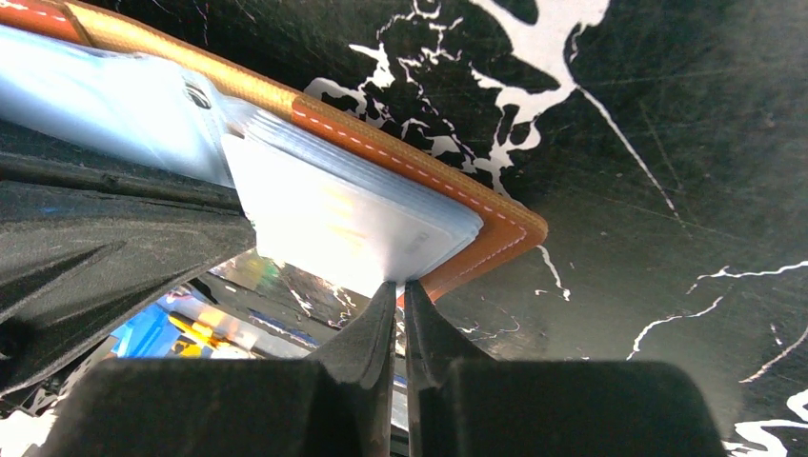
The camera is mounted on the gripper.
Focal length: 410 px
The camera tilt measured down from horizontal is 27°.
